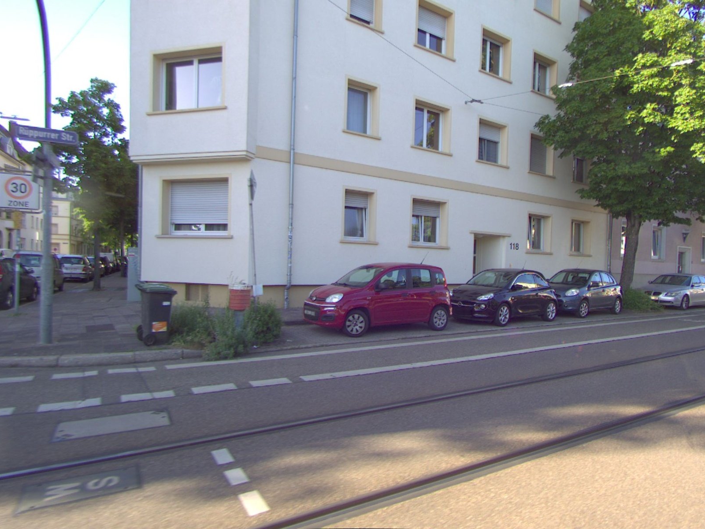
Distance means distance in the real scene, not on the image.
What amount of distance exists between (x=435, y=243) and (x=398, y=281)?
5.19 m

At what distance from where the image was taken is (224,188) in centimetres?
1191

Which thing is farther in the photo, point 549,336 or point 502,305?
point 502,305

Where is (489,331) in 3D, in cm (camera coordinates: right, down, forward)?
(317, 149, 995)

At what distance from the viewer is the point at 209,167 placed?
11.7 m

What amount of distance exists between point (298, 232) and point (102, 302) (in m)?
5.86

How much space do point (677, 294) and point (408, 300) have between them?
14529 millimetres

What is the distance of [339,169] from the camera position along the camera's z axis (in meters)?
12.8

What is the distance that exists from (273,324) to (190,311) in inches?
64.2

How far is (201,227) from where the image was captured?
480 inches

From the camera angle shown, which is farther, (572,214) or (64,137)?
(572,214)

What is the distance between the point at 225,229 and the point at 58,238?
282 ft

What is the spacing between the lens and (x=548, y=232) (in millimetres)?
18536

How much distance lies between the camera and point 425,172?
47.8ft

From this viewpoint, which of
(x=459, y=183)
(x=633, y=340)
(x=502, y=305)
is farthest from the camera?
(x=459, y=183)

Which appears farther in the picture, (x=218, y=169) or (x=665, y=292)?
(x=665, y=292)

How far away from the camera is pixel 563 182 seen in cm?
1904

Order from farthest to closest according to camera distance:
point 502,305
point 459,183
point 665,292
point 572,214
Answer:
point 572,214 → point 665,292 → point 459,183 → point 502,305

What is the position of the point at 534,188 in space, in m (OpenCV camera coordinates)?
(7.57, -3.01, 17.89)

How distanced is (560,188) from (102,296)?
1842 cm

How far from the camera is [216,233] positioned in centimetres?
1156

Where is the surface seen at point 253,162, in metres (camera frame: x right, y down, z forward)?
(-2.59, -2.56, 11.42)

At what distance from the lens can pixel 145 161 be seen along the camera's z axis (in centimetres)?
1224
